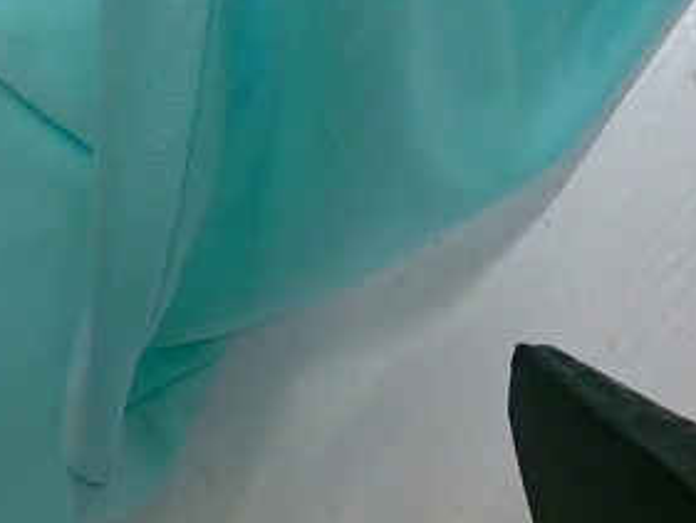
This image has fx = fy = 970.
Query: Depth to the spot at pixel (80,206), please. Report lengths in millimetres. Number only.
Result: 213
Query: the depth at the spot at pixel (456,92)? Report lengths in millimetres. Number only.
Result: 167
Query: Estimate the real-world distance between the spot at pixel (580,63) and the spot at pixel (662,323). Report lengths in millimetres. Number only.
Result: 53
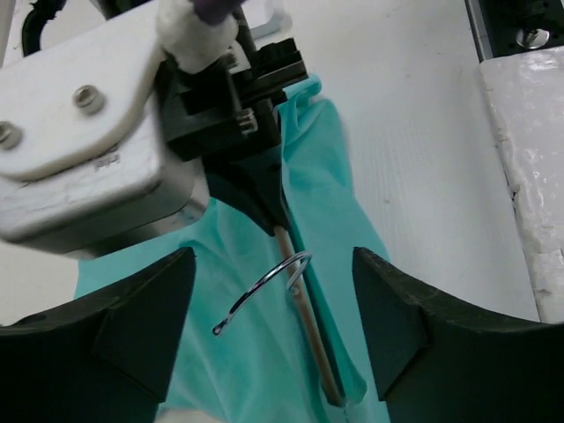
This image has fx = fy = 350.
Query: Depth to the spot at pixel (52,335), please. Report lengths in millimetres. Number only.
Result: 61
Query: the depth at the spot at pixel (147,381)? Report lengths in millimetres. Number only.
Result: 101
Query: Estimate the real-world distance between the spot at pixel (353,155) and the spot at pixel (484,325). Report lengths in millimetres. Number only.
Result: 332
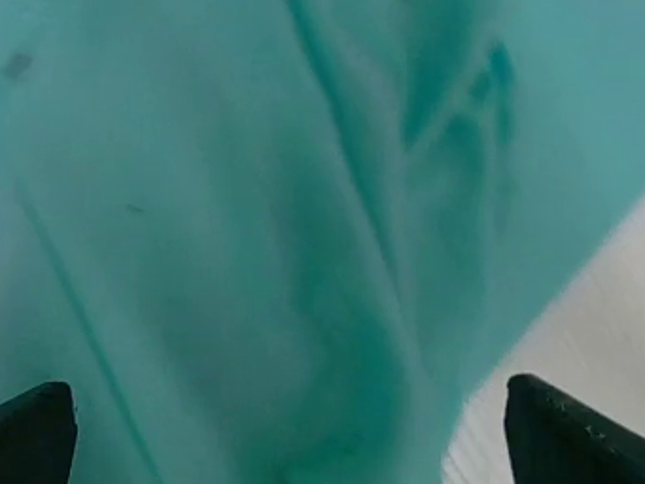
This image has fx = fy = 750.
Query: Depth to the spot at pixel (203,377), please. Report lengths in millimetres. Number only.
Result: 229
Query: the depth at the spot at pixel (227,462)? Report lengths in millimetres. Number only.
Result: 231
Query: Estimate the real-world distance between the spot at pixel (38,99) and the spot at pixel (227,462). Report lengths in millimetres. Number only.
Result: 123
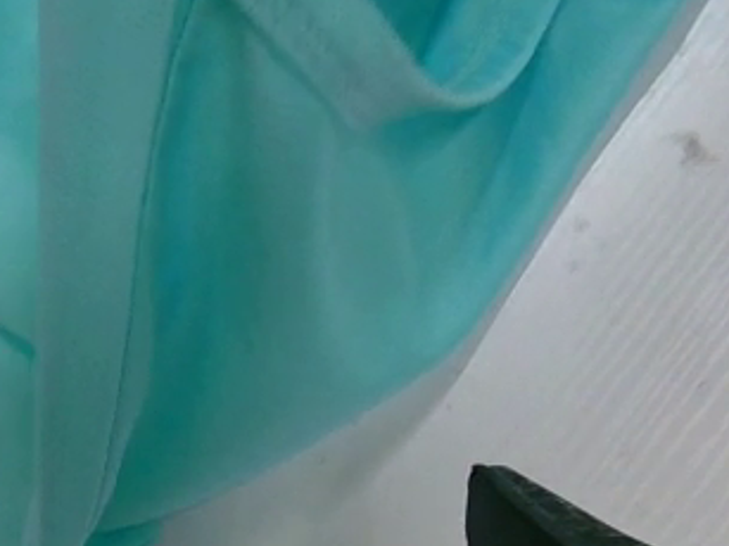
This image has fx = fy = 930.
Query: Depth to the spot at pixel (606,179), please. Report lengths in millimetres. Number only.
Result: 217
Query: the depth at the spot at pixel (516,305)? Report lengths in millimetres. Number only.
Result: 214
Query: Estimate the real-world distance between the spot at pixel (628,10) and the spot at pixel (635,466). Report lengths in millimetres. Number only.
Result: 97
